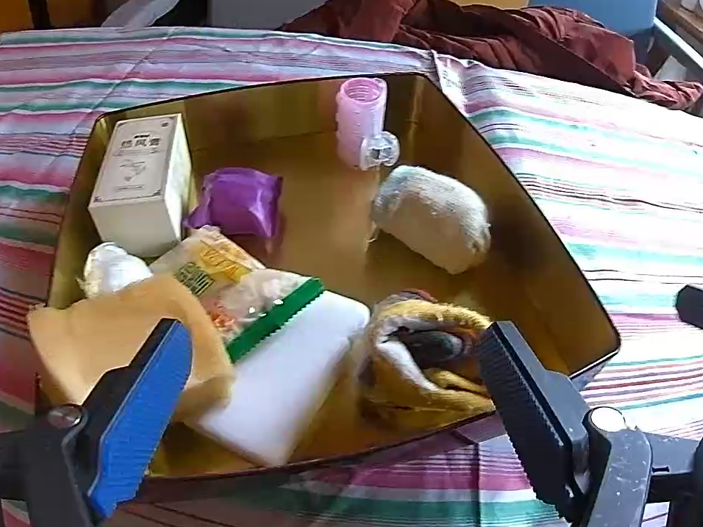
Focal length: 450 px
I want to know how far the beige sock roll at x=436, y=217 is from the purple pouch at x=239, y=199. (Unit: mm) Just about 127 mm.
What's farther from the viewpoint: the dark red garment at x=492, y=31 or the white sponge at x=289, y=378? Probably the dark red garment.
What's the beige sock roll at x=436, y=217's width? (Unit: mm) Maybe 53 mm.
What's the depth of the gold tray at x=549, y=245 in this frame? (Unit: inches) Its depth is about 9.7 in.
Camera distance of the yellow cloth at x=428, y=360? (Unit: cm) 17.3 cm, roughly.
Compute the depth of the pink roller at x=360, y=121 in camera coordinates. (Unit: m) I'd estimate 0.321 m.
